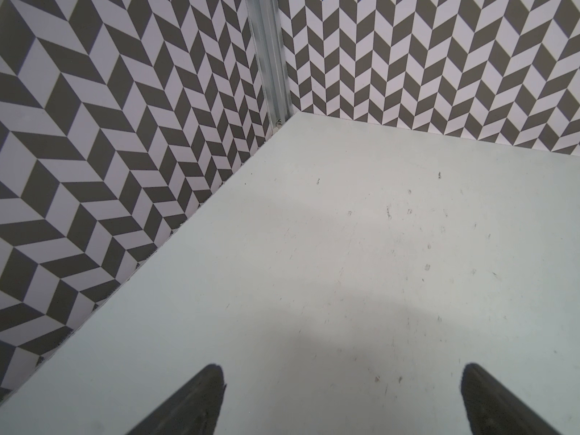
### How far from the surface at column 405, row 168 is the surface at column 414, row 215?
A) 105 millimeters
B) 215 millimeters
A) 105 millimeters

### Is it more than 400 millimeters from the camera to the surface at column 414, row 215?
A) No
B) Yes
A) No

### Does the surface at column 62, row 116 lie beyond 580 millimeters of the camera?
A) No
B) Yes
A) No

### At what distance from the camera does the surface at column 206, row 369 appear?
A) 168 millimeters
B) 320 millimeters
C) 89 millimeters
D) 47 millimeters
C) 89 millimeters

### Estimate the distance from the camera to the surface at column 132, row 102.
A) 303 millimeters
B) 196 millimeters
A) 303 millimeters

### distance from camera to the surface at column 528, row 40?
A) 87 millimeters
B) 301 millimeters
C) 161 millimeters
B) 301 millimeters

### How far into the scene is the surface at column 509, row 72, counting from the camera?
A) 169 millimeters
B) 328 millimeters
B) 328 millimeters

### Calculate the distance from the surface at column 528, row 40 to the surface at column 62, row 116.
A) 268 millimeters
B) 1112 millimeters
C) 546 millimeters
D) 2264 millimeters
C) 546 millimeters

